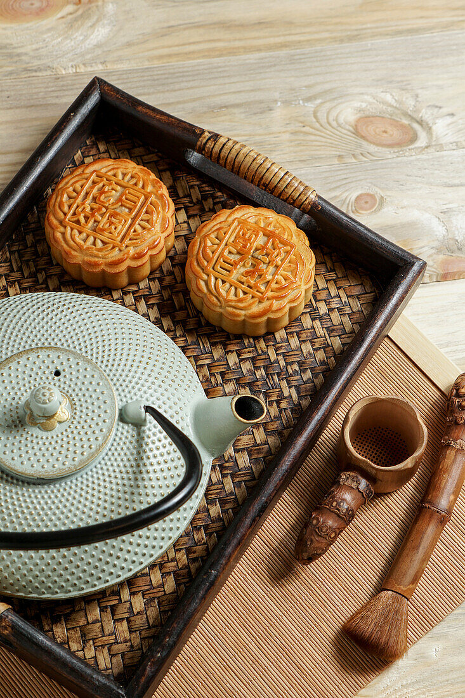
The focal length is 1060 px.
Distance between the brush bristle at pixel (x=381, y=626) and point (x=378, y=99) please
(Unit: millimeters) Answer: 353mm
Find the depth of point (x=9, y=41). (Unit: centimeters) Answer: 71.6cm
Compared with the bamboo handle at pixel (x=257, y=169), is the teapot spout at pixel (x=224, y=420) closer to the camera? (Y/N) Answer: Y
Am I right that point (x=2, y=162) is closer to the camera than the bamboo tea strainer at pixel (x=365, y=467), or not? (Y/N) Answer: N
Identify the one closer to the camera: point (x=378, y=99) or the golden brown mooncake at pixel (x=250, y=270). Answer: the golden brown mooncake at pixel (x=250, y=270)
